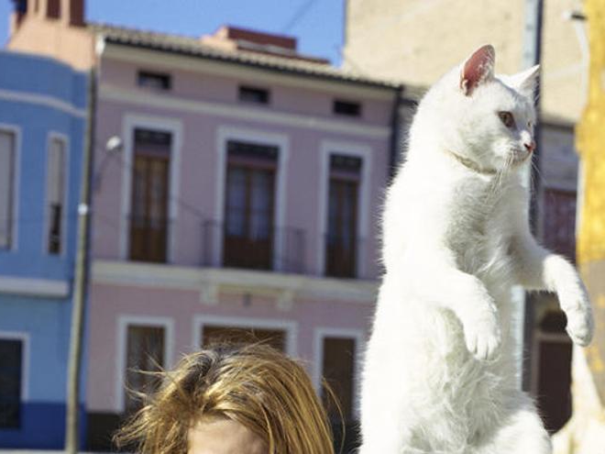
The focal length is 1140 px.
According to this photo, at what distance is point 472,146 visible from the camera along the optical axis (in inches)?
91.0

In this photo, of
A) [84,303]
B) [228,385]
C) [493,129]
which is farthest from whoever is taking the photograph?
[84,303]

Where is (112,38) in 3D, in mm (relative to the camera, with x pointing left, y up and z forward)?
(3359, 3336, 20271)

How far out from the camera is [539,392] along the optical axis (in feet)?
70.0

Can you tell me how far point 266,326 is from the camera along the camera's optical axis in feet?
71.9

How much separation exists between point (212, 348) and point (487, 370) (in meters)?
0.55

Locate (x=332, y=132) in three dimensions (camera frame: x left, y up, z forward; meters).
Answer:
(-0.59, 1.87, 22.57)

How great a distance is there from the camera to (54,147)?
20566mm

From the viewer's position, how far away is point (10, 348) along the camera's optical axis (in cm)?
2005

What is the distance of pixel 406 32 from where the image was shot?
25430 millimetres

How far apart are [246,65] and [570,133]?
6.43m

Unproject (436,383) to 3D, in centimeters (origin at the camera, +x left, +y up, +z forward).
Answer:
(-26, -31, 223)

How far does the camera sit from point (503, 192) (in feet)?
7.71

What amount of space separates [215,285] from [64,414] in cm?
356

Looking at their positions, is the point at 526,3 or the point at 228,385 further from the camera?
the point at 526,3

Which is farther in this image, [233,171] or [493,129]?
[233,171]

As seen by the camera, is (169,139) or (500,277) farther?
(169,139)

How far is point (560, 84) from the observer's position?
2228cm

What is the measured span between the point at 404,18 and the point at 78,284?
11598 millimetres

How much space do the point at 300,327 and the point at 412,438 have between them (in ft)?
65.6

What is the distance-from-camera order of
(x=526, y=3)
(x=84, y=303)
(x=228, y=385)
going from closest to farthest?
(x=228, y=385) < (x=526, y=3) < (x=84, y=303)

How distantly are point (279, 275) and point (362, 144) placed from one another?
322 centimetres

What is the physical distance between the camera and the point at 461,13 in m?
23.7
